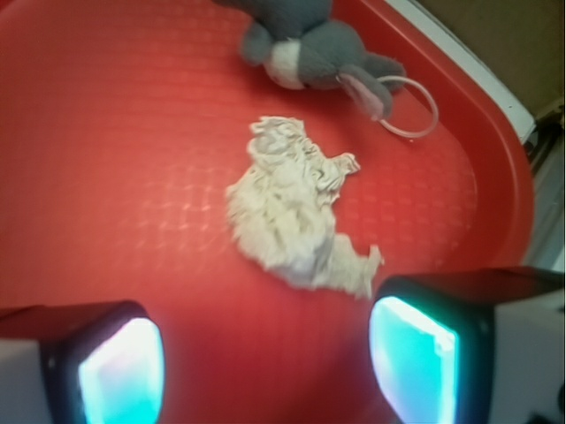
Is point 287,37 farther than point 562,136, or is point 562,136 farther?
point 562,136

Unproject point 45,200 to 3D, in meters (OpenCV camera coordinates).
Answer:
(-0.095, -0.006, 0.118)

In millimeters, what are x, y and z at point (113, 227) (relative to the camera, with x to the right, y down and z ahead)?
(-64, 5, 118)

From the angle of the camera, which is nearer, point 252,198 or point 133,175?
point 252,198

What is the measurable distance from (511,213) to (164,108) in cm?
15.7

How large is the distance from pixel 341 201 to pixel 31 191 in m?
0.134

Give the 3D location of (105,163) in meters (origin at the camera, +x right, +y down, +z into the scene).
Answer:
(-0.070, -0.023, 0.123)

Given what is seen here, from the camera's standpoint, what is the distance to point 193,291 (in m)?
0.115

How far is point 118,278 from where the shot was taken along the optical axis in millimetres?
114

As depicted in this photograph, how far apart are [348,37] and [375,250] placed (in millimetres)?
84

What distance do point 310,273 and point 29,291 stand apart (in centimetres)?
11.2

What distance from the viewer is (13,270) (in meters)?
0.111

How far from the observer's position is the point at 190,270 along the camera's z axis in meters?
0.116

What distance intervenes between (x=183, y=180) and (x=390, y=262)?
0.094m

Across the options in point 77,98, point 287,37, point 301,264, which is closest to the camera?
point 301,264

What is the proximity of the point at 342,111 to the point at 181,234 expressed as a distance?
9.1cm

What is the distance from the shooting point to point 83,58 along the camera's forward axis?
0.133 m

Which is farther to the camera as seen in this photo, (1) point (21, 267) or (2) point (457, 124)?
(2) point (457, 124)

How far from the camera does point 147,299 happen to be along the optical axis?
113 millimetres

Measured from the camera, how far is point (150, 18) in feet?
0.460

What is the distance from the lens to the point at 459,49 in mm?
159

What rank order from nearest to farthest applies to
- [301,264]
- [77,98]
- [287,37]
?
[301,264]
[287,37]
[77,98]

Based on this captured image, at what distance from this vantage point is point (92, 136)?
0.412ft
